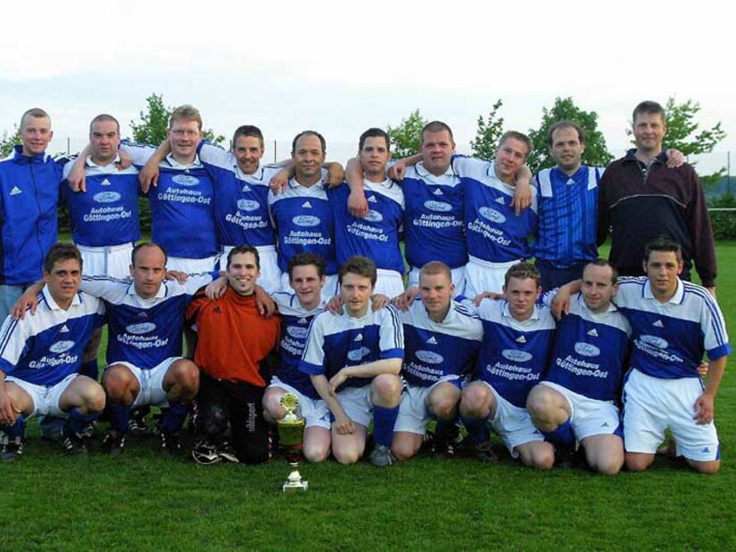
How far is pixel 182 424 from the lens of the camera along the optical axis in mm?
5113

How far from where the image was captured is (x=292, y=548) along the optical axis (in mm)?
3403

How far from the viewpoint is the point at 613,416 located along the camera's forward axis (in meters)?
4.82

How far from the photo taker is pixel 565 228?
17.4 feet

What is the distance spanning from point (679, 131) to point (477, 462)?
33861 millimetres

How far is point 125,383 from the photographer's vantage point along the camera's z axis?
16.0 ft

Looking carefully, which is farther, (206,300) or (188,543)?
(206,300)

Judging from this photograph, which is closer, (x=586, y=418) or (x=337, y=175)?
(x=586, y=418)

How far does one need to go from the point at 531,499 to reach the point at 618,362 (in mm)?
1224

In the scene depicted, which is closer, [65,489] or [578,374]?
[65,489]

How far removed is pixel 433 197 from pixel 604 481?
7.15 ft

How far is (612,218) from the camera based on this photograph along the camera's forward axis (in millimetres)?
5259

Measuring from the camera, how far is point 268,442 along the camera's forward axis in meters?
4.84

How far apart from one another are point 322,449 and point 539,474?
3.99ft

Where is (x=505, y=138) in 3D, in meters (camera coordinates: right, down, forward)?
(0.90, -0.90, 5.55)

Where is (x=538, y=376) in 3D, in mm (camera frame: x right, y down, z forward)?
(1002, 587, 4953)

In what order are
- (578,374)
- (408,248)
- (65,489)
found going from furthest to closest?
(408,248) → (578,374) → (65,489)

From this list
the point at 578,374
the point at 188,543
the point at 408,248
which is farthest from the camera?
the point at 408,248

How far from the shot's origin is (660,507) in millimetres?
3961

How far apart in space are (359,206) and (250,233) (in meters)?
0.84

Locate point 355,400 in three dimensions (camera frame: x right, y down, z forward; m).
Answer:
(-0.08, 0.75, 5.10)

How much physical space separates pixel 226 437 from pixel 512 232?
7.36ft

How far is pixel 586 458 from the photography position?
15.4ft
